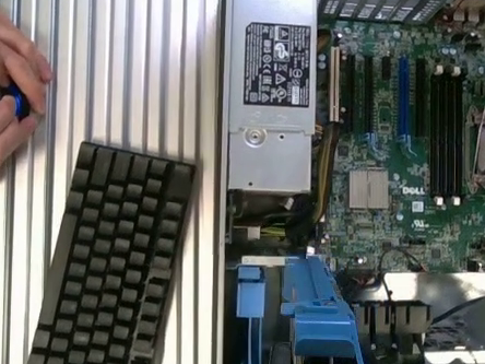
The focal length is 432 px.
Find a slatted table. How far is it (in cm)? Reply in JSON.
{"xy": [145, 31], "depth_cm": 49.0}
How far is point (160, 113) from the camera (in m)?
0.488
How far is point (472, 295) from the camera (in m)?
0.503
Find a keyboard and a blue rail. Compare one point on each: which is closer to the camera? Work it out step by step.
Keyboard: pixel (103, 293), depth ≈ 44.6 cm
Blue rail: pixel (324, 359), depth ≈ 12.6 cm
Depths: 12.6 < 44.6
Closer to the camera: blue rail
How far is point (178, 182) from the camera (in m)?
0.461
